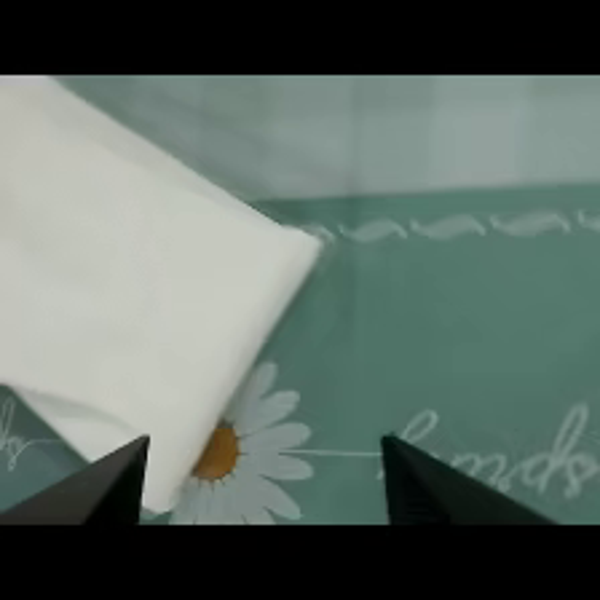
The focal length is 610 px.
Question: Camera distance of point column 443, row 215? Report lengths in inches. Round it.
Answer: approximately 11 in

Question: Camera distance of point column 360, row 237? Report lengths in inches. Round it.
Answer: approximately 12 in

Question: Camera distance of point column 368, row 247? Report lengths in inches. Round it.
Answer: approximately 12 in

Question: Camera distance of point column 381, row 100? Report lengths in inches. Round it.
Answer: approximately 12 in

